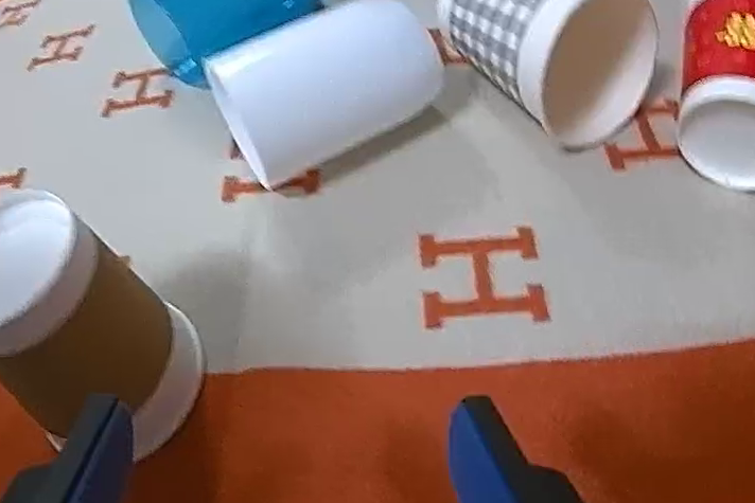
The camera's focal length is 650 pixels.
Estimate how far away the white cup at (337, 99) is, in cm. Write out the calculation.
Physical size ≈ 5.9 cm
Endpoints: (298, 20), (360, 143)
Size in pixels = √((360 − 298)² + (143 − 20)²) = 138 px
Depth = focal length × physical size ÷ size in pixels = 650 × 5.9 ÷ 138 = 27.8 cm
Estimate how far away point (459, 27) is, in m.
0.274
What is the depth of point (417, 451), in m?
0.198
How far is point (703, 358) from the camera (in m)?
0.187
